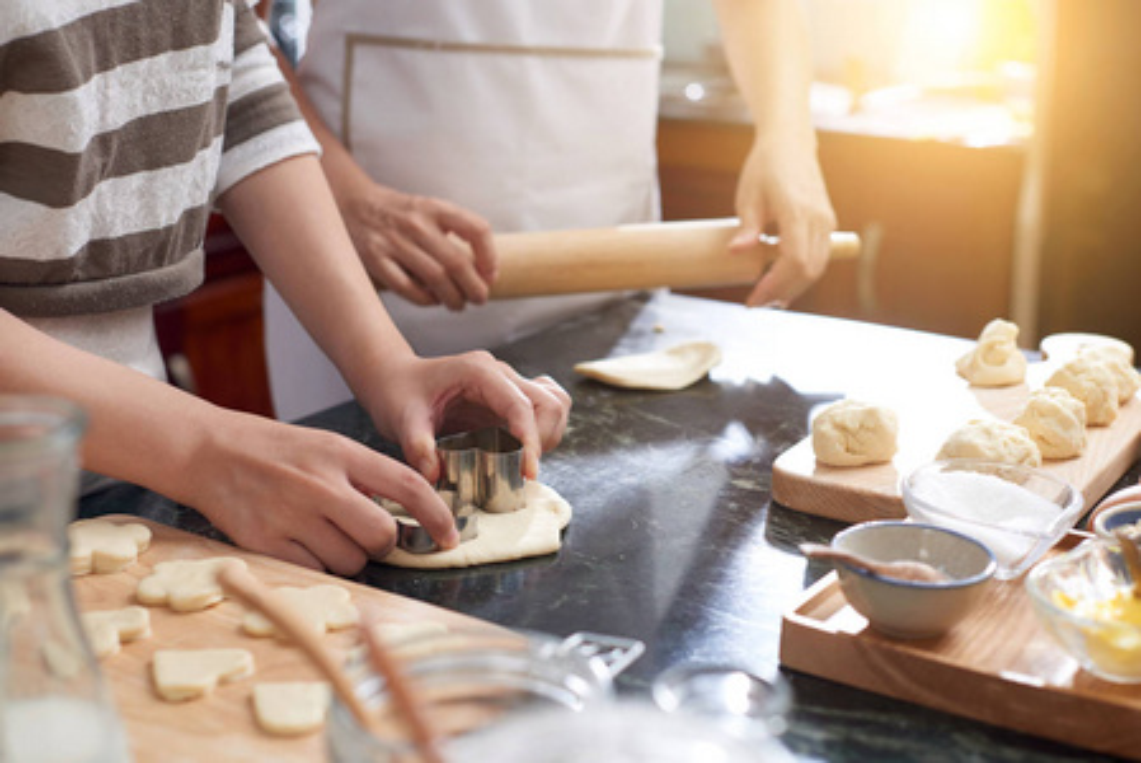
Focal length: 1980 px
Question: How far away does the rolling pin at (636, 258) sit from the point where this was shot (meters)?
Answer: 1.63 meters

Question: How far away does the point at (748, 34) sit from the point where this was shot (meters)?
Answer: 1.83 meters

Question: How far away does the cookie cutter in dough at (484, 469) sit from the point where this was shot (meters)?
Answer: 1.24 meters

Question: How far away does the dough ball at (992, 443) sit from the point where this was shot (meters)?
Answer: 1.28 meters

